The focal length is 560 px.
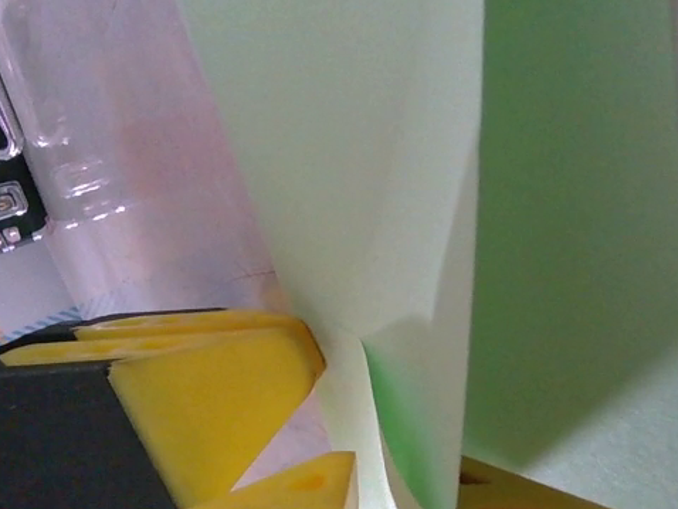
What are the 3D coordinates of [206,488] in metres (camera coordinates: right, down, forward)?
(-0.025, 0.044, 0.105)

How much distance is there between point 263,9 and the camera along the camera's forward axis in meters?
0.102

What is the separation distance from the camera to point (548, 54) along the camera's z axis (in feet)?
0.191

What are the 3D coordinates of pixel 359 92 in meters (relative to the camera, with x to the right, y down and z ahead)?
(0.003, -0.026, 0.090)

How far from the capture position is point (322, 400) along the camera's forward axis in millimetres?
151

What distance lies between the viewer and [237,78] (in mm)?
119

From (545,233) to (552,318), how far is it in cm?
1.2

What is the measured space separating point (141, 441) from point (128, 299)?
0.820 ft

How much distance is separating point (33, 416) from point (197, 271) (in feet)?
0.309

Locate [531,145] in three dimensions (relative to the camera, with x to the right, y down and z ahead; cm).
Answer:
(2.3, -1.3, 6.4)

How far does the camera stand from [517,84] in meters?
0.063

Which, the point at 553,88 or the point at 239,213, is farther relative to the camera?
the point at 239,213

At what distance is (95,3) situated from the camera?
0.169 m

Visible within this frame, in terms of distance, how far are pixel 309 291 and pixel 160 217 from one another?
96mm

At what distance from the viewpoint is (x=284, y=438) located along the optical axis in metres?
0.194

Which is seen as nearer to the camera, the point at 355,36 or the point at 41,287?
the point at 355,36

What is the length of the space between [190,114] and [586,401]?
115mm

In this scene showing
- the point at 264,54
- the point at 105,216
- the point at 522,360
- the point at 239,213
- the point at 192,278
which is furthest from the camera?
the point at 105,216

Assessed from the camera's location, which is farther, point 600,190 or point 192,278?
point 192,278

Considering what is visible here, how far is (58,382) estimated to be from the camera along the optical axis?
0.103 meters

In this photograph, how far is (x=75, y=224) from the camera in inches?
14.84

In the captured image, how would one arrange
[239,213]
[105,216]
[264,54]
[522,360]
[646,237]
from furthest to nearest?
1. [105,216]
2. [239,213]
3. [264,54]
4. [522,360]
5. [646,237]

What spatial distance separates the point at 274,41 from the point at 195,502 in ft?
0.282
